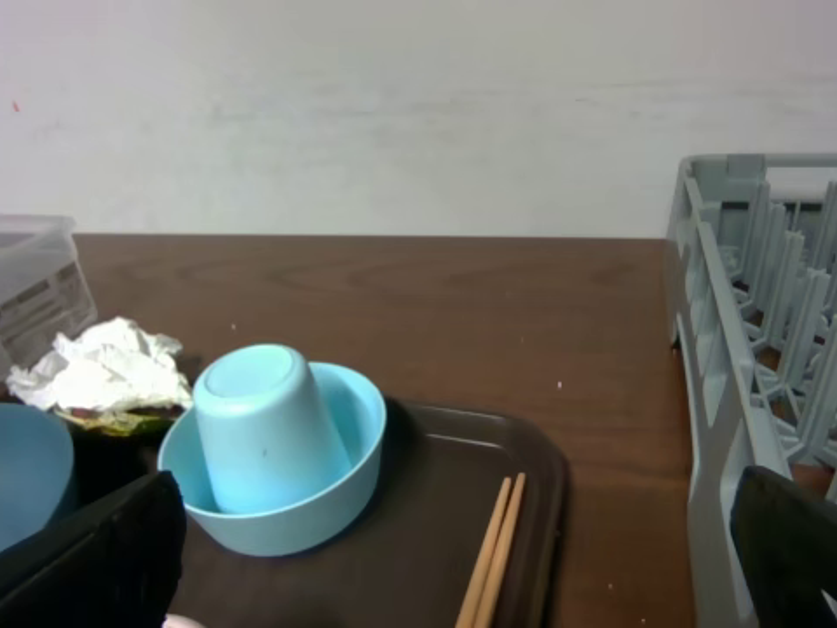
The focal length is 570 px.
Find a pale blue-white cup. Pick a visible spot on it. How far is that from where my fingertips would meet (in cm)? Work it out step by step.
Where the fingertips would meet: pixel (443, 519), depth ≈ 9.5 cm
Pale blue-white cup: pixel (272, 450), depth ≈ 26.4 cm
Forward = object depth - fingertip depth = 26.4 - 9.5 = 16.9 cm
Right of the fingertips ≈ -8.0 cm
Down from the fingertips ≈ 3.0 cm
Total distance = sqrt(forward^2 + right^2 + down^2) = sqrt(16.9^2 + (-8.0)^2 + 3.0^2) = 18.9 cm
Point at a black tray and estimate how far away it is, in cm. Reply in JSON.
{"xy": [382, 576], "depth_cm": 27.4}
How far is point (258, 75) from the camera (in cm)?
59.4
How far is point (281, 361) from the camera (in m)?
0.282
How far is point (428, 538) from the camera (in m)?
0.291
